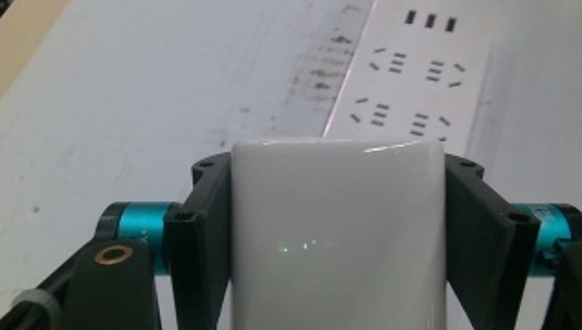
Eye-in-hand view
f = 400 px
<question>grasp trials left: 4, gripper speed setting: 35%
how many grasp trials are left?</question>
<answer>There are 4 grasp trials left.</answer>
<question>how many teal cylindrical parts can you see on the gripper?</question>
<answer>There are two teal cylindrical parts.</answer>
<question>how far the spot at (336, 248) from the power strip at (417, 70)
I need it in cm.</question>
<answer>21</answer>
<question>Am I right that pixel (125, 90) is closer to the camera than the power strip at (417, 70), or not? Answer yes or no.</question>
<answer>no</answer>
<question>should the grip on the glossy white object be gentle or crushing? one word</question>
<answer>Gentle</answer>
<question>Measure pixel (125, 90) to pixel (215, 261), straight line. I need it in cm.</question>
<answer>29</answer>
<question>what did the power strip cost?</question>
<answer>Can't tell from a photo.</answer>
